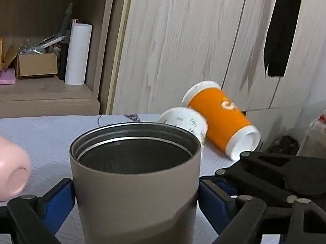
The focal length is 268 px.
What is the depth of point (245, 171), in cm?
17.6
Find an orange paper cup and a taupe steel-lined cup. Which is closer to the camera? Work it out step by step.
Orange paper cup: pixel (224, 119), depth ~ 39.7 cm
Taupe steel-lined cup: pixel (135, 187), depth ~ 11.0 cm
Compare the depths: 11.0 < 39.7
Closer to the camera: taupe steel-lined cup
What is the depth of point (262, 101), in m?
1.019
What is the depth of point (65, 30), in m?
0.832
